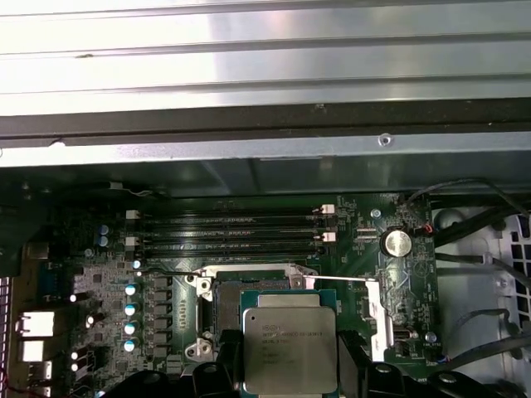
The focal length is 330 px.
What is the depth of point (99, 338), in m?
0.25
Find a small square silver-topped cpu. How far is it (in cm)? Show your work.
Position in the image: (290, 354)
Edge pixels: (244, 351), (336, 349)
Size in the image = sqrt((336 - 244)**2 + (351 - 349)**2) = 92 px
Real size ~ 3.9 cm
Depth = focal length * real size / size in the image = 330 * 3.9 / 92 = 14.0 cm
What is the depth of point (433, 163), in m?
0.17
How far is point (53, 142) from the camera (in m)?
0.12
